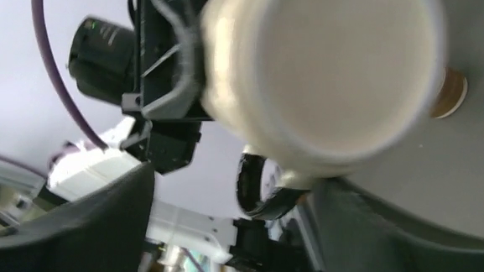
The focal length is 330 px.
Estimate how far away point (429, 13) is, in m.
0.108
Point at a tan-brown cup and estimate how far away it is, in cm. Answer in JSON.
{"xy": [453, 91], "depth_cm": 39.2}
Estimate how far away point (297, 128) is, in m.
0.106
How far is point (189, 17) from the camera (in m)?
0.144
